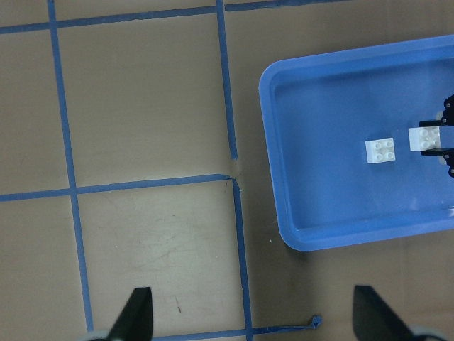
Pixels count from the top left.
Q1. Side offset from my fingertips to the block at (379, 149)?
A) right by 19.6cm B) left by 19.6cm
A1. A)

Q2. What's the approach-axis offset to the block at (379, 149) from the fingertips?
A) 31.1cm B) 64.9cm C) 135.6cm
A2. A)

Q3. Find how much the block at (379, 149) is above or below the end effector axis, per the wrist camera.
A) up by 5.4cm B) down by 5.4cm
A3. A)

